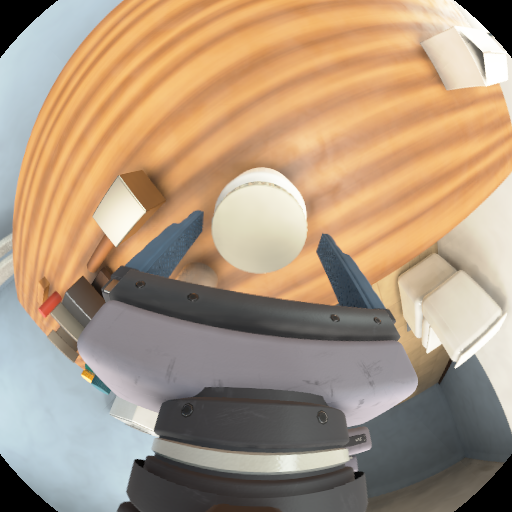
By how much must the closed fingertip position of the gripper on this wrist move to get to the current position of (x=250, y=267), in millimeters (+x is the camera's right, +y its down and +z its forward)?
(-11, 35, -58)

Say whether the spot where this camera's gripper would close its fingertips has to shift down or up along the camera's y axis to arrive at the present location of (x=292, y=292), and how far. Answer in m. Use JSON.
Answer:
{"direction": "down", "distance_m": 0.083}

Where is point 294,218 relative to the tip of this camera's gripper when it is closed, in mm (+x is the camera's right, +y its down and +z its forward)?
(19, 1, -78)

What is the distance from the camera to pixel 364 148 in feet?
0.621

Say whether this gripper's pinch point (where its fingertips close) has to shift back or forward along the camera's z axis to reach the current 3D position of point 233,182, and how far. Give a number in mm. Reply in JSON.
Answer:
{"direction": "back", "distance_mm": 60}

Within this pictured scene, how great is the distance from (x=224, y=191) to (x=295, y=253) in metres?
0.074

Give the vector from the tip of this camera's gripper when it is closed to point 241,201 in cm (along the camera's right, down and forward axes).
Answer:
(-1.6, -1.0, -8.2)

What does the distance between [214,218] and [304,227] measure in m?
0.062

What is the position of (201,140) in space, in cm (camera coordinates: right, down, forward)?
(-6.5, -13.7, 19.7)

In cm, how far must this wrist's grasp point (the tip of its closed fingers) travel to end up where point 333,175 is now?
11.3

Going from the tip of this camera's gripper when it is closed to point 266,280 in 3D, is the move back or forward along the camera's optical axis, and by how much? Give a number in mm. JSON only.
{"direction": "forward", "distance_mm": 82}

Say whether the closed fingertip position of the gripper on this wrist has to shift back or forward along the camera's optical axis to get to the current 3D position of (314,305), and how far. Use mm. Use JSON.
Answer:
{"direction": "back", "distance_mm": 126}

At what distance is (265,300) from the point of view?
0.078 metres

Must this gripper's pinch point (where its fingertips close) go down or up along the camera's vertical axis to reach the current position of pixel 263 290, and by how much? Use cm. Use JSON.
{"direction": "down", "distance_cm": 7.9}

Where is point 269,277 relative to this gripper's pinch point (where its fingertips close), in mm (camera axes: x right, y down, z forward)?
(13, 58, 79)

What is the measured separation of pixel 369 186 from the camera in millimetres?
212

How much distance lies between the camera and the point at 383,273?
10.79 inches

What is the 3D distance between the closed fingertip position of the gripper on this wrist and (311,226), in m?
0.077

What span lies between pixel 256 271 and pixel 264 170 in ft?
0.287

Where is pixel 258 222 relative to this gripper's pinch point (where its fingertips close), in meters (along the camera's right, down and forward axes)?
(-0.005, 0.003, -0.076)
